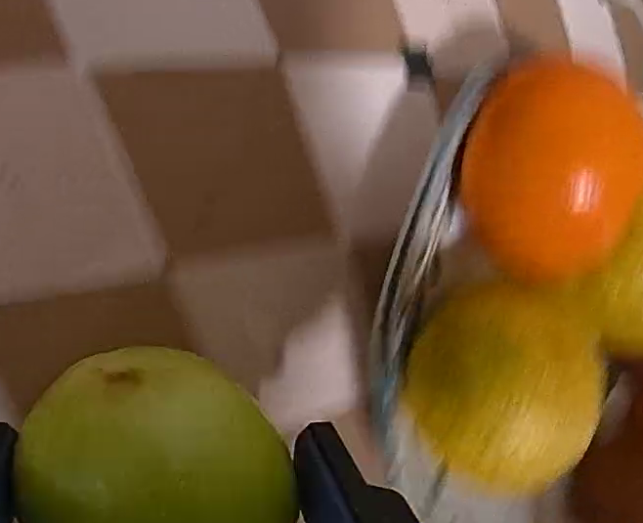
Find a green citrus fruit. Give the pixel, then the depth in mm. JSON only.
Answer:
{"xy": [153, 486], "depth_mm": 87}

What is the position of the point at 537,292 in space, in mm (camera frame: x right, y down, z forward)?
(59, 8, 154)

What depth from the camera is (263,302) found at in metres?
0.15

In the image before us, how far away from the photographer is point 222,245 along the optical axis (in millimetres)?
144

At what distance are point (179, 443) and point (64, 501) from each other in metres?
0.02

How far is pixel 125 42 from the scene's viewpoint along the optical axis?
0.404ft

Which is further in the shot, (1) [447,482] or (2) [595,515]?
(2) [595,515]

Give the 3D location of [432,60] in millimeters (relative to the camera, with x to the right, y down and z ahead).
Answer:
(37, -61, 178)

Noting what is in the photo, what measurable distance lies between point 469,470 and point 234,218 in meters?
0.09

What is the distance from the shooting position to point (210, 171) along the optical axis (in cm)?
13.9

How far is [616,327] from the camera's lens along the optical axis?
0.617 feet

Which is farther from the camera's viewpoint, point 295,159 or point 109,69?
point 295,159

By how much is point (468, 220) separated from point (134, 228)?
9.0cm

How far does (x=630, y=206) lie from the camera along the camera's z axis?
0.14 meters

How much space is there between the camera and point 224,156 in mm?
141

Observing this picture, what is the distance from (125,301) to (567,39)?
20.4 cm

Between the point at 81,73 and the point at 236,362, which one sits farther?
the point at 236,362

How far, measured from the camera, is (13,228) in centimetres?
11.4
